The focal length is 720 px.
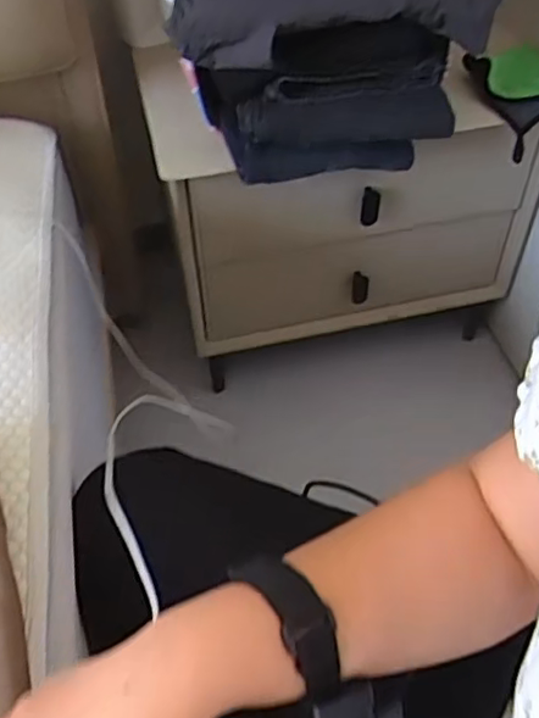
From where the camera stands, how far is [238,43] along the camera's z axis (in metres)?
0.629

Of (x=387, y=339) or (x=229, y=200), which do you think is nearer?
(x=229, y=200)

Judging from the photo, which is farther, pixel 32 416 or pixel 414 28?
pixel 414 28

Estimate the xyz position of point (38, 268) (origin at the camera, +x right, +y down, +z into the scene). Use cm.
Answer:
(-21.6, -8.5, 65.5)

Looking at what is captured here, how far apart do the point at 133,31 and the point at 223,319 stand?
41.8 cm

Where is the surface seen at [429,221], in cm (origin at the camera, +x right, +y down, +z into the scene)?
(21.0, -18.2, 93.9)

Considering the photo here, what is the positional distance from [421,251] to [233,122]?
35.9 centimetres

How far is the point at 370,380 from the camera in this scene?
47.93 inches

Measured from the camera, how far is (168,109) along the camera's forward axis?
76.0cm

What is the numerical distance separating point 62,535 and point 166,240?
0.864m

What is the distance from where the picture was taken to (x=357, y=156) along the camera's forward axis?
74.1 centimetres

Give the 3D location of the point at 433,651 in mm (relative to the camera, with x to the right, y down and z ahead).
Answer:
(86, 153, 394)

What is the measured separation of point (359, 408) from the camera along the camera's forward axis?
4.026 feet

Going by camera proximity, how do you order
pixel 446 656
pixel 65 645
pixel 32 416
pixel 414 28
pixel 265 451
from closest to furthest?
pixel 446 656, pixel 65 645, pixel 32 416, pixel 414 28, pixel 265 451

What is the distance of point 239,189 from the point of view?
81.3cm

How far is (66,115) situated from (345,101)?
377mm

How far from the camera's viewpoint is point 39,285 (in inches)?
25.26

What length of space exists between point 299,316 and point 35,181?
43.7 cm

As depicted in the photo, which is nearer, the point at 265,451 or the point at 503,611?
the point at 503,611

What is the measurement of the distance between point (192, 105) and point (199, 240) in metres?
0.170

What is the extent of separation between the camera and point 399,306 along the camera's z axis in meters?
1.061

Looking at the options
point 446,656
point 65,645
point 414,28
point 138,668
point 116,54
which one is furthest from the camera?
point 116,54

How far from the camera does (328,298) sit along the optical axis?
1.021 meters
